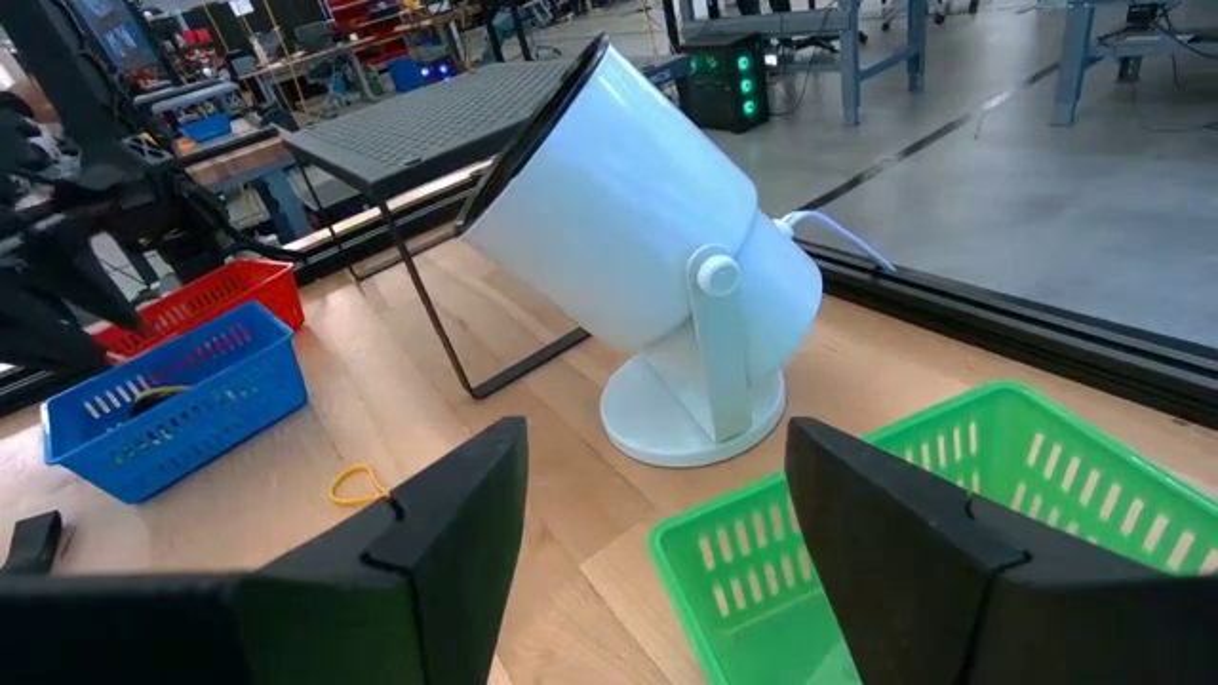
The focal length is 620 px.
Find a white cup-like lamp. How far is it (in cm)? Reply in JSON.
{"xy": [611, 212], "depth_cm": 23.5}
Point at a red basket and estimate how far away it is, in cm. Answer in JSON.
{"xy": [269, 274], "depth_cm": 57.7}
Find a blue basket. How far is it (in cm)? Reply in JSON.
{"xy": [134, 455], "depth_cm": 38.3}
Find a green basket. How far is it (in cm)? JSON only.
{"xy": [1000, 440], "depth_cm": 23.5}
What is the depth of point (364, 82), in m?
4.034
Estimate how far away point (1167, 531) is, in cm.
18.8
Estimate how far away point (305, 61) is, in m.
3.793
